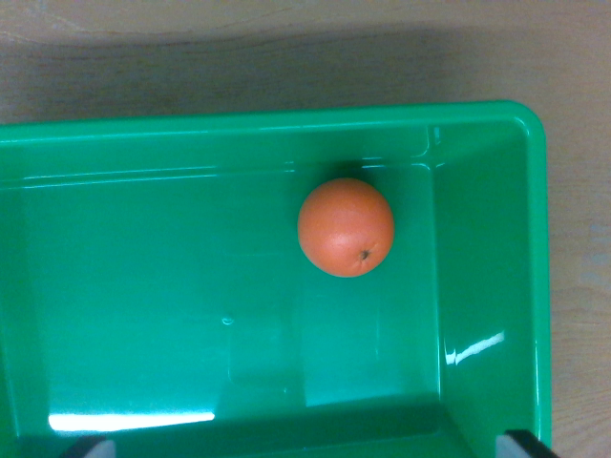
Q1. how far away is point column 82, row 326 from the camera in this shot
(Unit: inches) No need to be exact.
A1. Close to 18 in.

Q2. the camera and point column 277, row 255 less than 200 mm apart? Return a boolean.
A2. false

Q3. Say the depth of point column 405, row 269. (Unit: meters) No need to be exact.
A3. Point column 405, row 269 sits about 0.47 m away.

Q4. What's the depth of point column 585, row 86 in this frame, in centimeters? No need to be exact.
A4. 48 cm.

